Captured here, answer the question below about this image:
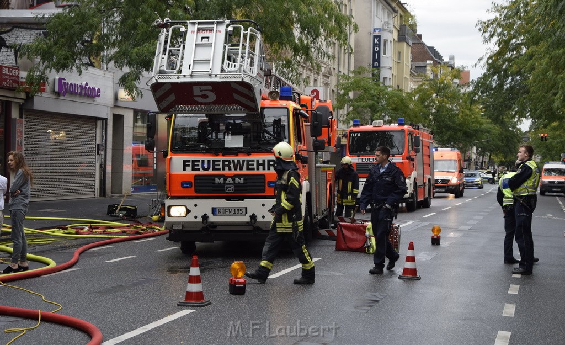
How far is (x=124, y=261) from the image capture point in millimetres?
11156

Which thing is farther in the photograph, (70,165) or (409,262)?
(70,165)

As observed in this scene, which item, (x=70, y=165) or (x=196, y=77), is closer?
(x=196, y=77)

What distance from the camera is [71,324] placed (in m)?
6.50

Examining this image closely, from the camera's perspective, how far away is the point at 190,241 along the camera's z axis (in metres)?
12.0

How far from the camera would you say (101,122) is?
26.8 meters

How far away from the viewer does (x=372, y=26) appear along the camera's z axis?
222 feet

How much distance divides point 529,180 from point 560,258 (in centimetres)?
266

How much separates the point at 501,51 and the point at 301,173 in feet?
89.3

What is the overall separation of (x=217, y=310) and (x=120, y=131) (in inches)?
850

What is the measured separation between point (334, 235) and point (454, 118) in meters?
47.1

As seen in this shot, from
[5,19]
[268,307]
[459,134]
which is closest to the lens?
[268,307]

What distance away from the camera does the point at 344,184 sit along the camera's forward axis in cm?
1634

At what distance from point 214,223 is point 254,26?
8433 millimetres

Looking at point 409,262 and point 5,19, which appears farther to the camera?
point 5,19

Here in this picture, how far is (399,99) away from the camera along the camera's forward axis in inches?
1806

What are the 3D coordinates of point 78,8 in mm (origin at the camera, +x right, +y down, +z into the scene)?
(-5209, -4176, 18516)

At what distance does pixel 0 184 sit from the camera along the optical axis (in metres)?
9.50

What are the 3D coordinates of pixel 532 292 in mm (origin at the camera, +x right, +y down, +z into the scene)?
(3033, 1455, 8828)

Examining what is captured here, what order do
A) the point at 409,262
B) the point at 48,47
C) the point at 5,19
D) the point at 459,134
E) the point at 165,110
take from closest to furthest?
1. the point at 409,262
2. the point at 165,110
3. the point at 48,47
4. the point at 5,19
5. the point at 459,134

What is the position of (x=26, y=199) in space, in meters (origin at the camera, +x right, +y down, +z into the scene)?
(-3.47, 0.37, 9.84)

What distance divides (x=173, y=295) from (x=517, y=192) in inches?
210

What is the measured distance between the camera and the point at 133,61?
16.7m
